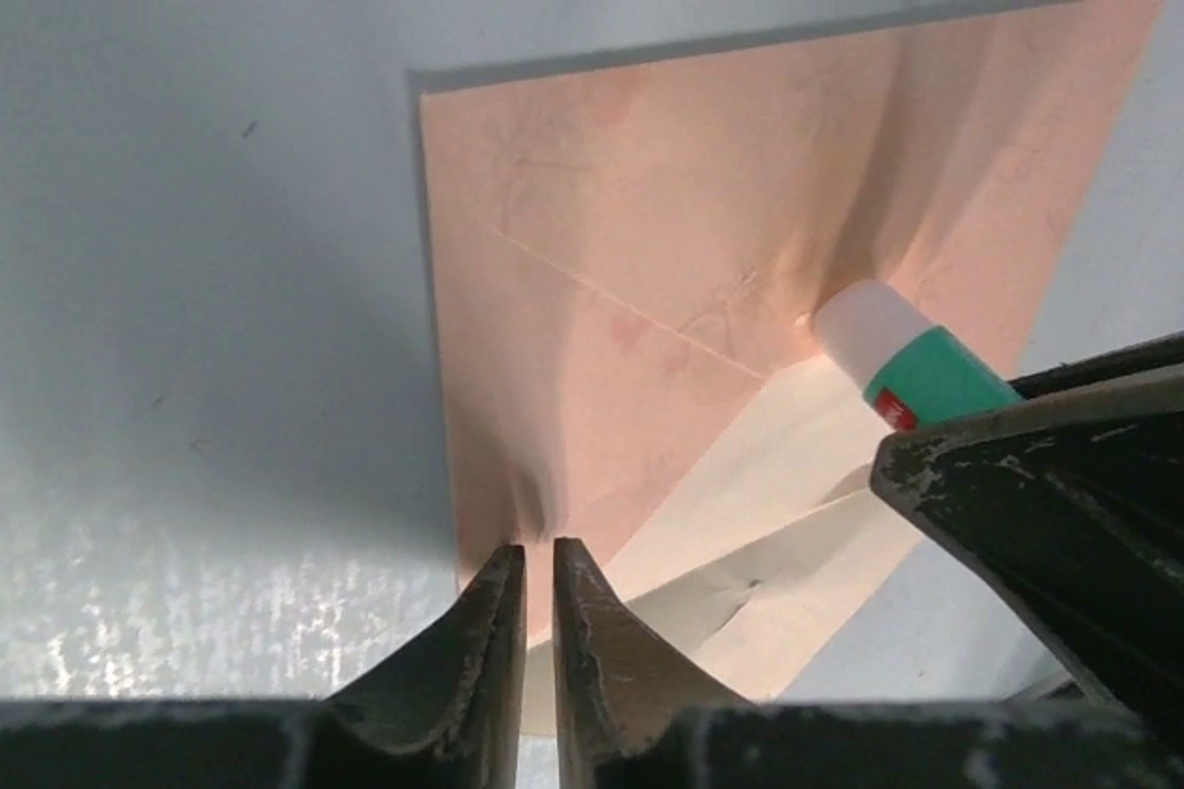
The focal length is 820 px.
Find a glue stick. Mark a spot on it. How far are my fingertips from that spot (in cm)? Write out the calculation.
Where the fingertips would meet: pixel (531, 558), depth ≈ 14.9 cm
Glue stick: pixel (909, 355), depth ≈ 14.6 cm
Ahead = object depth - fingertip depth = 14.6 - 14.9 = -0.3 cm
Right of the fingertips ≈ 6.8 cm
Down from the fingertips ≈ -3.7 cm
Total distance = sqrt(ahead^2 + right^2 + down^2) = sqrt((-0.3)^2 + 6.8^2 + (-3.7)^2) = 7.7 cm
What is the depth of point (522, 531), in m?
0.148
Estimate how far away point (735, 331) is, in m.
0.149
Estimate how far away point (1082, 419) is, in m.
0.113
